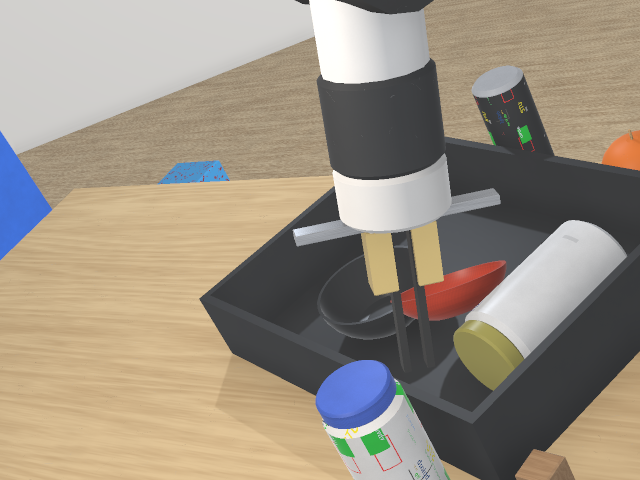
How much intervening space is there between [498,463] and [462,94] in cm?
263.0

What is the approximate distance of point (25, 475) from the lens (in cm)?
117.5

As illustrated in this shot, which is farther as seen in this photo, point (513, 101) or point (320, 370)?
point (513, 101)

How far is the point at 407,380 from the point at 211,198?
0.56 m

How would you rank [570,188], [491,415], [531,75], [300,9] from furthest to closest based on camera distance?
[300,9]
[531,75]
[570,188]
[491,415]

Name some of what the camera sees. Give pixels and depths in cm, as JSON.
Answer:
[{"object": "bowl", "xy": [457, 295], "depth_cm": 95.4}]

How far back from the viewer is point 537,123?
3.767 ft

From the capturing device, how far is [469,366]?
0.97 m

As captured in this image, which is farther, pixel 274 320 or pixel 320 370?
pixel 274 320

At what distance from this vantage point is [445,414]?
2.849ft

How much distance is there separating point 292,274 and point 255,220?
0.709ft

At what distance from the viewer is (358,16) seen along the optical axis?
0.57 m

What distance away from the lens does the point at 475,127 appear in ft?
10.54

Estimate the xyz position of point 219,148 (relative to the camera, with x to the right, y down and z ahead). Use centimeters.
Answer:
(-33.5, -30.5, 385.0)

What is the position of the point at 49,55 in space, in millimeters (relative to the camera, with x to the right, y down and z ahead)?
(-1033, -705, 4418)

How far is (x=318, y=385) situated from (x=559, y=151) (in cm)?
200.1

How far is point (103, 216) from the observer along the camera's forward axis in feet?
5.30

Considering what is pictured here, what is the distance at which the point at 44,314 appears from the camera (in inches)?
57.03
